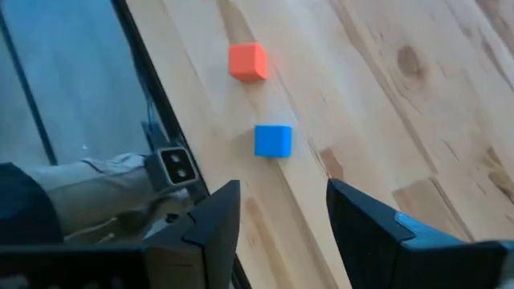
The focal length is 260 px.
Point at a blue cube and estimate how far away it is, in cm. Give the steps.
Pixel: (274, 136)
Edges: (273, 125), (273, 156)
Size in pixels = 156 - 125 = 31 px
True size ~ 3.0 cm
Distance = focal length * true size / size in pixels = 260 * 3.0 / 31 = 25.2 cm
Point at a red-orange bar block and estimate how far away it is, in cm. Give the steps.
Pixel: (246, 53)
Edges: (229, 62), (266, 62)
Size in pixels = 266 - 229 = 37 px
True size ~ 3.9 cm
Distance = focal length * true size / size in pixels = 260 * 3.9 / 37 = 27.4 cm
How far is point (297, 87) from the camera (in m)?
0.273
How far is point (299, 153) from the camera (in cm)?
27.3
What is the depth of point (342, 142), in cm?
25.8
